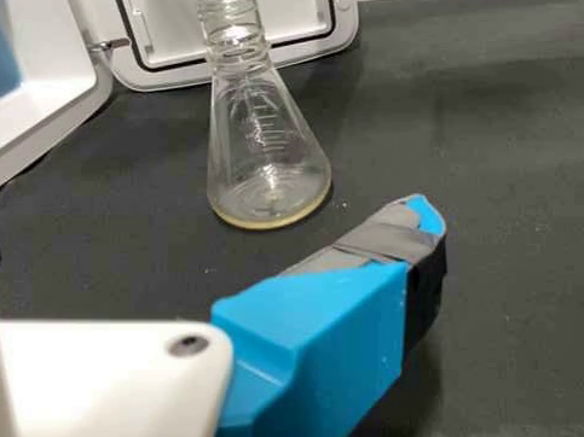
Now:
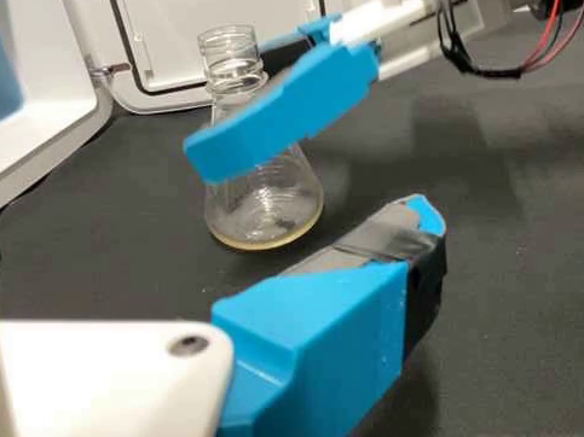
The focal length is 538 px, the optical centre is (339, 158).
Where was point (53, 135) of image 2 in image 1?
[52, 113]
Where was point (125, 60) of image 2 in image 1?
[124, 35]
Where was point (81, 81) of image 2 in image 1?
[80, 58]
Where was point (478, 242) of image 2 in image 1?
[495, 219]
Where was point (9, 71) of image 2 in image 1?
[5, 48]
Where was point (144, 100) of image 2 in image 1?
[145, 77]
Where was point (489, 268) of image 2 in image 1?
[507, 246]
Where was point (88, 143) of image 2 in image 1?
[88, 121]
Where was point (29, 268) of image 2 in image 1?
[27, 249]
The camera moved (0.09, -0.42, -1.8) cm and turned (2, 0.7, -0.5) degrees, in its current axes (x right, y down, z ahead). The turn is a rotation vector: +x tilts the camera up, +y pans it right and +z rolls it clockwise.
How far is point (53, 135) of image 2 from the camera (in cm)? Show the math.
In image 1: (52, 113)
Lens distortion: small
With the camera's turn undone = (52, 113) rotated by (-2, -0.7, 0.5) degrees = (45, 129)
Parallax in x = 45 - 53 = -8 px, too small to triangulate
Estimated depth: about 49.8 cm
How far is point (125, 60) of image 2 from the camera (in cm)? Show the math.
In image 1: (124, 35)
Lens distortion: small
With the camera's turn undone = (124, 35) rotated by (-2, -0.7, 0.5) degrees = (119, 52)
Parallax in y = 52 - 60 = -8 px, too small to triangulate
Estimated depth: about 56.0 cm
